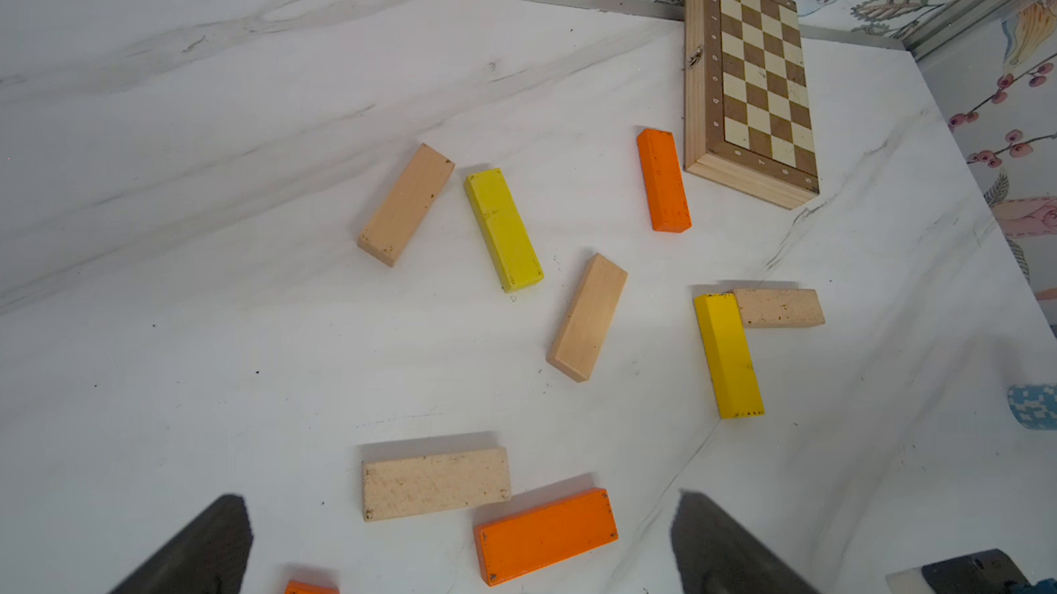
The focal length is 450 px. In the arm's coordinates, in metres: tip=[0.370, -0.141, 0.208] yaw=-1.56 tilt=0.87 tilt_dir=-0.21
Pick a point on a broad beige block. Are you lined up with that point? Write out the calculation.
Broad beige block: at (423, 484)
Where the gripper would land if lowered vertically: (385, 480)
Gap right in the picture: about 0.022 m
Gap up in the picture: about -0.002 m
Picture right, in the arm's axes = (cos(yaw), sin(yaw)) = (cos(-1.56), sin(-1.56)) = (0.011, -1.000)
Picture up, in the arm's axes = (-sin(yaw), cos(yaw)) = (1.000, 0.011)
Move = gap right * picture right + gap up * picture up = 0.022 * (0.011, -1.000) + (-0.002) * (1.000, 0.011) = (-0.002, -0.022) m
New position = tip + move = (0.370, -0.141) + (-0.002, -0.022) = (0.368, -0.163) m
Length of the move = sqrt((-0.002)^2 + (-0.022)^2) = 0.022 m
Lined up (within 0.02 m)? 0.022 >= 0.02, so no
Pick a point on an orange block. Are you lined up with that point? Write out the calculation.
Orange block: at (556, 532)
Where the gripper would land if lowered vertically: (385, 480)
Gap right in the picture: about 0.105 m
Gap up in the picture: about -0.028 m
Picture right, in the arm's axes = (cos(yaw), sin(yaw)) = (cos(-1.56), sin(-1.56)) = (0.011, -1.000)
Picture up, in the arm's axes = (-sin(yaw), cos(yaw)) = (1.000, 0.011)
Move = gap right * picture right + gap up * picture up = 0.105 * (0.011, -1.000) + (-0.028) * (1.000, 0.011) = (-0.027, -0.105) m
New position = tip + move = (0.370, -0.141) + (-0.027, -0.105) = (0.343, -0.246) m
Length of the move = sqrt((-0.027)^2 + (-0.105)^2) = 0.108 m
Lined up (within 0.02 m)? 0.108 >= 0.02, so no
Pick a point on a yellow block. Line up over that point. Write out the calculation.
Yellow block: at (502, 227)
Where the gripper would land if lowered vertically: (385, 480)
Gap right in the picture: about 0.076 m
Gap up in the picture: about 0.159 m
Picture right, in the arm's axes = (cos(yaw), sin(yaw)) = (cos(-1.56), sin(-1.56)) = (0.011, -1.000)
Picture up, in the arm's axes = (-sin(yaw), cos(yaw)) = (1.000, 0.011)
Move = gap right * picture right + gap up * picture up = 0.076 * (0.011, -1.000) + 0.159 * (1.000, 0.011) = (0.160, -0.074) m
New position = tip + move = (0.370, -0.141) + (0.160, -0.074) = (0.530, -0.215) m
Length of the move = sqrt(0.160^2 + (-0.074)^2) = 0.176 m
Lined up before moving (within 0.02 m)? 0.176 >= 0.02, so no
